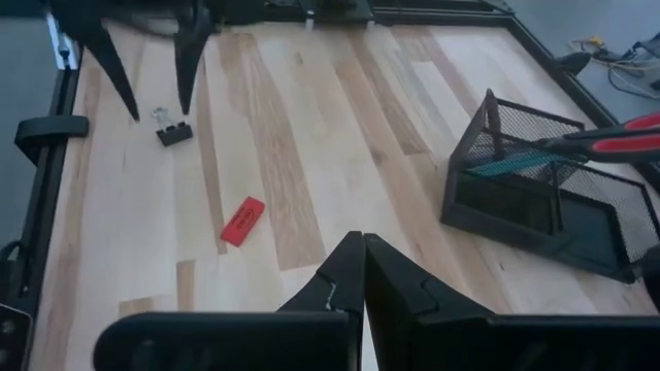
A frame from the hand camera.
Pixel (178, 288) sits 28.1 centimeters from the camera.
Seen from the camera, pixel (473, 56) lies at a depth of 58.3 centimeters.
The distance between the lens and pixel (261, 275) is 30.0 centimeters.
The vector from pixel (370, 114) to pixel (81, 103) has a length of 33.9 centimeters.
The direct distance between pixel (261, 275) and pixel (613, 238) works out to 39.9 centimeters.
The real-world distance between pixel (492, 259) and pixel (473, 56) is approximately 39.0 centimeters.
Pixel (81, 103) appears at a camera distance of 36.9 centimeters.
